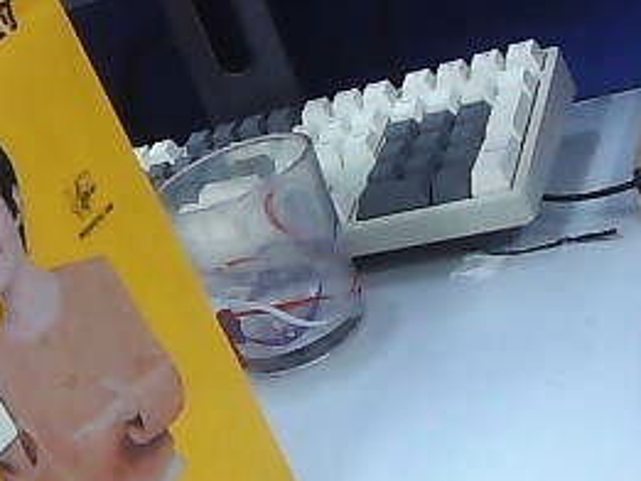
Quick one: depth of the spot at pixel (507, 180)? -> 52.8 cm
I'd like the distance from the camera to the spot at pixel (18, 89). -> 31.9 cm
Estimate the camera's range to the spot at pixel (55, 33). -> 33.9 cm
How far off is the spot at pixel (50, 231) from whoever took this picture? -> 31.8 cm
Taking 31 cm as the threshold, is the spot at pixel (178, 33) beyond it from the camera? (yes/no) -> yes
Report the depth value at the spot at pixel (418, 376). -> 47.3 cm
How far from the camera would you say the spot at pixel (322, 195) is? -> 51.3 cm
